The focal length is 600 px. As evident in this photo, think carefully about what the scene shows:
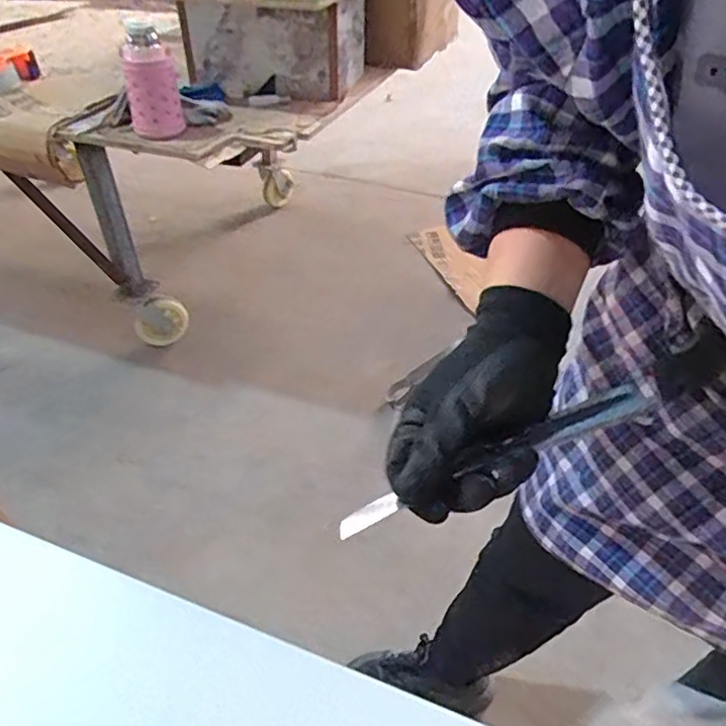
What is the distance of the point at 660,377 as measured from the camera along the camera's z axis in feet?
1.446

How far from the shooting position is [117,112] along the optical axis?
3.669 feet

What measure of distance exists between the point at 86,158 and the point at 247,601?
0.874m

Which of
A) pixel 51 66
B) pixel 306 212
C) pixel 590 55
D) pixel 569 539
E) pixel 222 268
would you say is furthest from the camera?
pixel 306 212

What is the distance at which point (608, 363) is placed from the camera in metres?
0.490

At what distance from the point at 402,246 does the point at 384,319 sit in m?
0.499

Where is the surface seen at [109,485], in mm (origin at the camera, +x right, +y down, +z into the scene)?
(-531, 258, 1250)

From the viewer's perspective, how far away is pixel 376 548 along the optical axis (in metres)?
1.189

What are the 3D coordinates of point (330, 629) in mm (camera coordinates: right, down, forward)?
(-61, 491, 1097)

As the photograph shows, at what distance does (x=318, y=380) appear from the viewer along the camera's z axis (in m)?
1.700

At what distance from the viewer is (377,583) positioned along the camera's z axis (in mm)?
1151

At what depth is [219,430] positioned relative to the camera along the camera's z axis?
4.666ft

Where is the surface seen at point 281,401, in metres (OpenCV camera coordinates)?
(-0.211, 0.101, 1.545)

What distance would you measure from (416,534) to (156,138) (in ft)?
2.991

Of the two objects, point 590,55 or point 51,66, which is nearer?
point 590,55

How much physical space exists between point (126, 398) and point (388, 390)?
657mm

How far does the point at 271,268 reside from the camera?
2.138 metres

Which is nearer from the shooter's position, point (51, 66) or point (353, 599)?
point (353, 599)

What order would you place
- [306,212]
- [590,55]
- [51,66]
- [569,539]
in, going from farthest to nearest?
[306,212], [51,66], [569,539], [590,55]

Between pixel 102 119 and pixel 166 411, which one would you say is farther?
pixel 166 411

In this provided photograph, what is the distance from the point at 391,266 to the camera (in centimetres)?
230.8

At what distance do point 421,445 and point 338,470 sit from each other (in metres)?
0.957

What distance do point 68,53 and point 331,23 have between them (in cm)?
79.3
